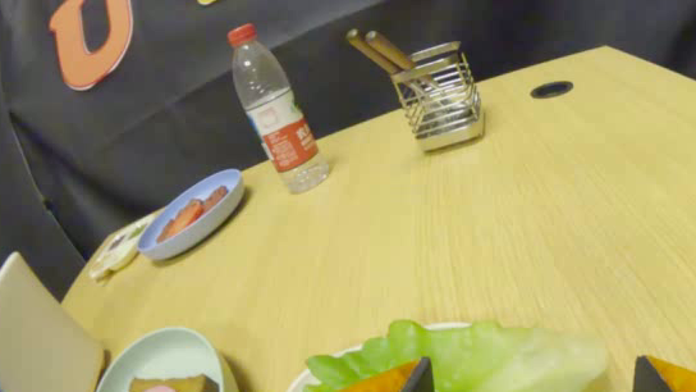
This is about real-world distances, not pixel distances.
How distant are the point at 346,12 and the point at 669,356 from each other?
78.1 centimetres

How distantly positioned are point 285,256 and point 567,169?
0.900ft

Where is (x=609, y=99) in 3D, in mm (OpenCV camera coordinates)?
(287, -130, 385)

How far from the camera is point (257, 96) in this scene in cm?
48.5

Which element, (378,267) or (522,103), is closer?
(378,267)

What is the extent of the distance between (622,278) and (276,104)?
42.7 centimetres

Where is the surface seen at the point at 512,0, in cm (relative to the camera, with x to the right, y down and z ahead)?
(27.4, -43.1, 65.9)

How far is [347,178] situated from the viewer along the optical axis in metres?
0.501

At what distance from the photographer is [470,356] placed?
16.8 centimetres

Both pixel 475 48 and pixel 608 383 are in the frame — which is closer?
pixel 608 383

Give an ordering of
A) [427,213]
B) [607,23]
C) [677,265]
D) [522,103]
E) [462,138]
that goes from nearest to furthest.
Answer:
[677,265]
[427,213]
[462,138]
[522,103]
[607,23]

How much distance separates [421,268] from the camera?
0.918 ft

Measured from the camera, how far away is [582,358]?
140mm

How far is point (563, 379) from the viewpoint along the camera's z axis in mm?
135

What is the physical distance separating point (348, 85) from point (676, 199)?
2.208ft

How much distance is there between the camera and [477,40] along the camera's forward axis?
0.711 m

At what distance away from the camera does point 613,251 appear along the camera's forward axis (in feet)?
0.654

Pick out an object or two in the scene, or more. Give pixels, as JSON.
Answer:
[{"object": "cream toaster", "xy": [35, 354]}, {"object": "water bottle", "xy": [278, 114]}, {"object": "wire holder", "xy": [442, 95]}, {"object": "light round plate", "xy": [137, 368]}]
